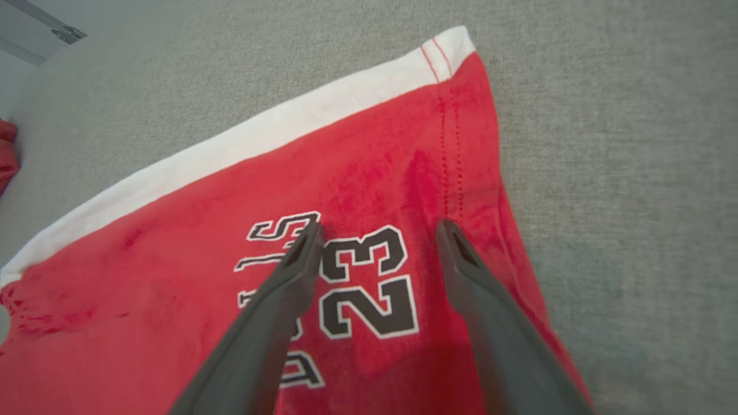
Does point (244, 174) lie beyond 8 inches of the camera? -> No.
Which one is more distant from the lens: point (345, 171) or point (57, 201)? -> Point (57, 201).
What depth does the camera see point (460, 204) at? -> ~4 inches.
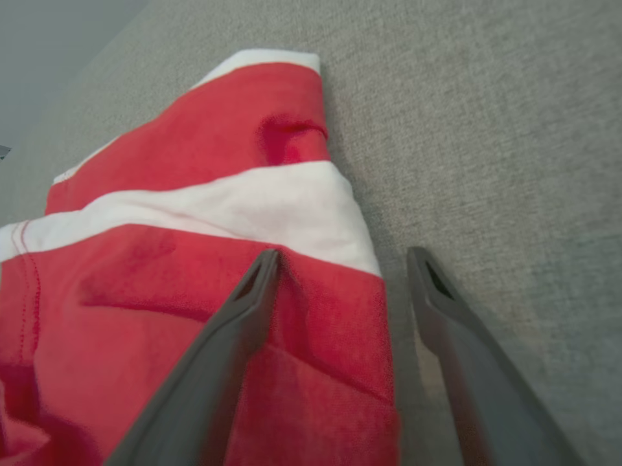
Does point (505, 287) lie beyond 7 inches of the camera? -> No.
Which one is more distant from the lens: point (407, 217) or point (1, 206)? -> Point (1, 206).
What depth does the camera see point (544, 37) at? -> ~3 inches.
